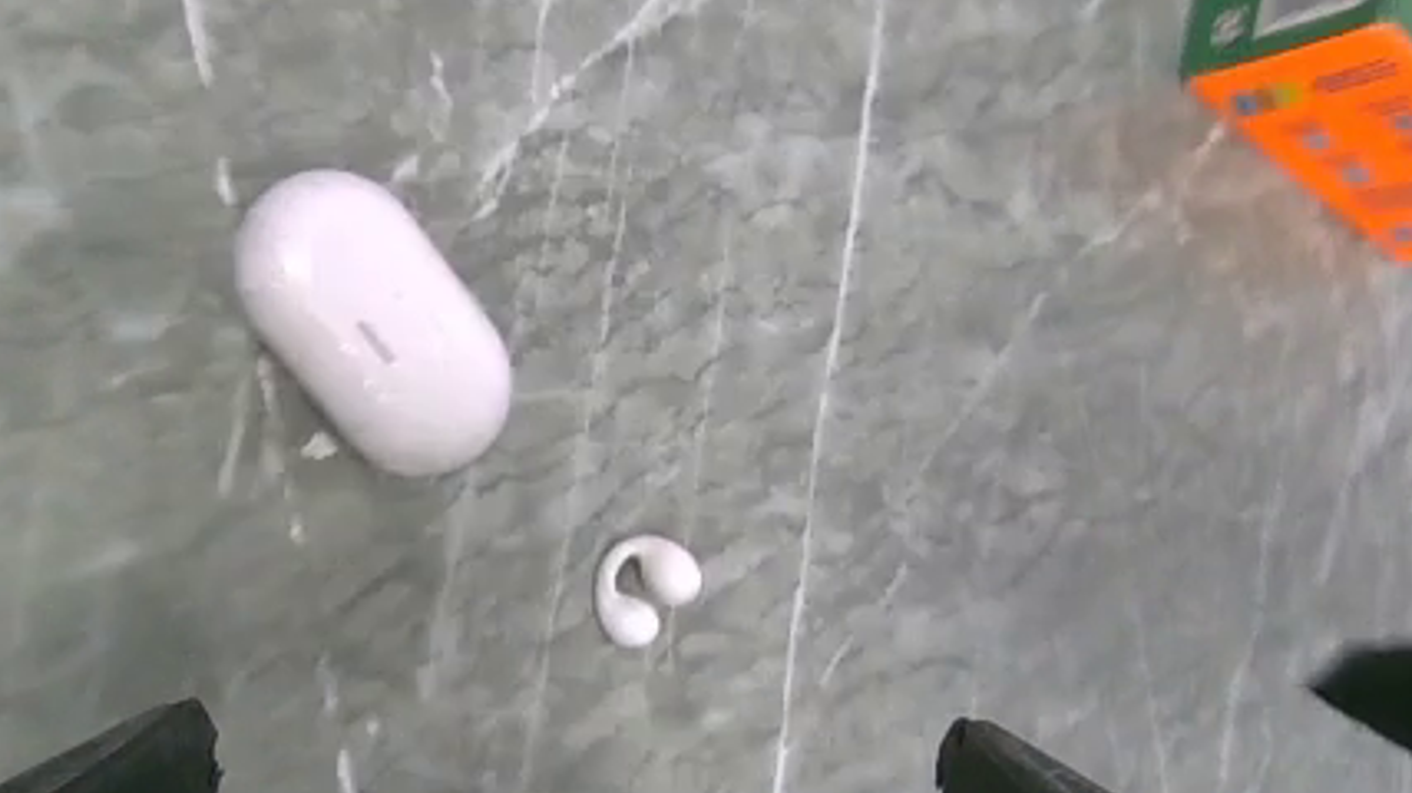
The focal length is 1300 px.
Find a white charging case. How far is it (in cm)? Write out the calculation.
Location: (372, 325)
Opposite edges: (267, 188), (475, 458)
Size in the image = √((475 - 267)² + (458 - 188)²) = 341 px
True size ≈ 6.7 cm
Depth = focal length × true size / size in the image = 1300 × 6.7 / 341 = 25.5 cm
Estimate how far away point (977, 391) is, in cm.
39.2
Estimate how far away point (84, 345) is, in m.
0.248
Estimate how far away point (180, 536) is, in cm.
25.9
